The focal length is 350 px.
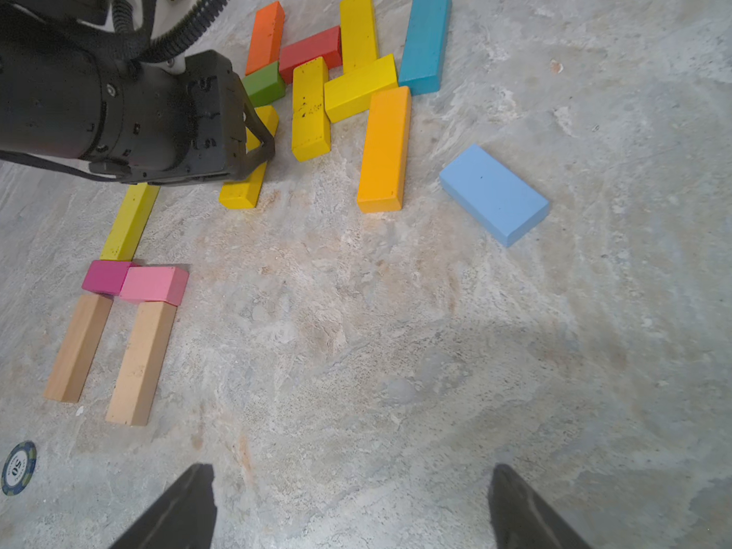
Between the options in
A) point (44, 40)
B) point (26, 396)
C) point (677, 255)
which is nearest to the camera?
point (44, 40)

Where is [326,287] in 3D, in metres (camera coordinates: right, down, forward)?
(-0.029, 0.009, 0.246)

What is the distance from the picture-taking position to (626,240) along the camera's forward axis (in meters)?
0.192

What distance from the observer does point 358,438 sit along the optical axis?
20.3 centimetres

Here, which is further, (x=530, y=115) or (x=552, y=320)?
(x=530, y=115)

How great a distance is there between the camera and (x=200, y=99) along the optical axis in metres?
0.222

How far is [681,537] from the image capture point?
14.8 centimetres

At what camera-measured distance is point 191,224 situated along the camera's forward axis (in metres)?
0.321

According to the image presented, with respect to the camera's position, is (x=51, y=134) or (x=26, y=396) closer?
(x=51, y=134)

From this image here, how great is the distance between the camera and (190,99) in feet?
0.733

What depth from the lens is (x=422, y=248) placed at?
23.1cm

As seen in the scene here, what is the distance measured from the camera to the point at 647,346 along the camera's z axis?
6.83 inches

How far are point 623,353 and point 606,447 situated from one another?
42 mm

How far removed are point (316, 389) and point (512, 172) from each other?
0.180 metres

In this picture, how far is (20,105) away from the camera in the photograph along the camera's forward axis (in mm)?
149

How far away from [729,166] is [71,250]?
1.820 ft

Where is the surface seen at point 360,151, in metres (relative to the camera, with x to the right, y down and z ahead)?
(-0.005, -0.090, 0.278)

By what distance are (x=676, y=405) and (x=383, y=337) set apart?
141 millimetres

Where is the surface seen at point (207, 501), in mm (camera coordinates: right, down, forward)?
(-41, 54, 87)

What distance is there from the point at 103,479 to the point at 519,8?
46.1cm

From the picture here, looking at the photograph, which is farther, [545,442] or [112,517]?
[112,517]

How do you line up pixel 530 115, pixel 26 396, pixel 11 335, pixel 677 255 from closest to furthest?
pixel 677 255 → pixel 530 115 → pixel 26 396 → pixel 11 335

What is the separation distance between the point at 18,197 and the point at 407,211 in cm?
58.8
